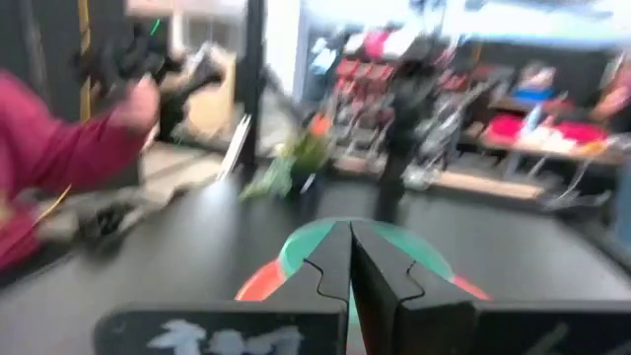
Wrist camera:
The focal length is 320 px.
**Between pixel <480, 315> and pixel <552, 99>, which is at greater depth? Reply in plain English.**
My answer is pixel <552, 99>.

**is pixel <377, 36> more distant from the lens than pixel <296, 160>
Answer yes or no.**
yes

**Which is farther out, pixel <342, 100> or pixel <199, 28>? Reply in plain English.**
Pixel <199, 28> is the farther one.

